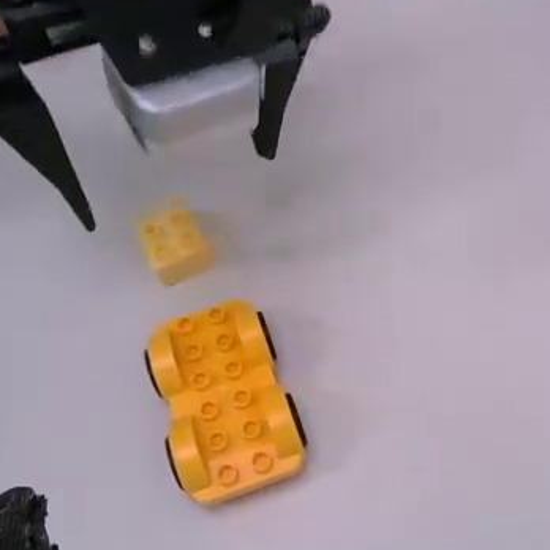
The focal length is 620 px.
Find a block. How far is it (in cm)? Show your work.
Pixel: (177, 250)
Edges: (159, 214), (190, 275)
Size in the image = √((190 − 159)² + (275 − 214)²) = 68 px
Physical size ≈ 3.8 cm
Distance from the camera = focal length × physical size / size in the image = 620 × 3.8 / 68 = 34.6 cm
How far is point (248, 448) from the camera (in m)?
0.280
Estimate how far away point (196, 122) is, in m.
0.207
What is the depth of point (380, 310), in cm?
33.6
